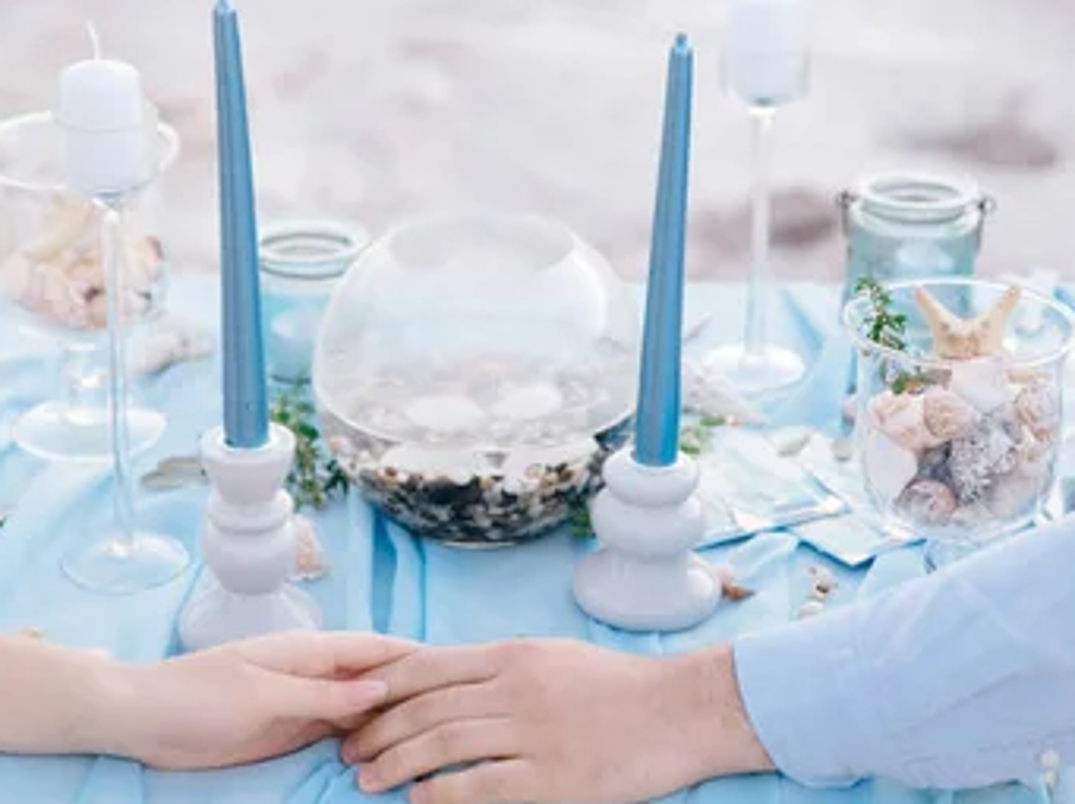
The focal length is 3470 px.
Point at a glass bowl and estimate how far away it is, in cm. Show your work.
Position in the image: (67, 275)
Edge pixels: (39, 111), (99, 458)
Apparent size = sqrt((99 - 39)^2 + (458 - 111)^2) = 352 px
True size: about 21.9 cm
Depth = focal length * true size / apparent size = 3470 * 21.9 / 352 = 215.9 cm
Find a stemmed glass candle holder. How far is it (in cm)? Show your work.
Position in the image: (115, 184)
Edge pixels: (96, 39), (127, 588)
Apparent size = sqrt((127 - 96)^2 + (588 - 39)^2) = 550 px
True size: about 31.0 cm
Depth = focal length * true size / apparent size = 3470 * 31.0 / 550 = 195.6 cm
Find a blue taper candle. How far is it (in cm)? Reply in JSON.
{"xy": [238, 244], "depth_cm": 183.4}
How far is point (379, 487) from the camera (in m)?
2.015
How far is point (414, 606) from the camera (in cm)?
196.6
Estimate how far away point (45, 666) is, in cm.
183.7
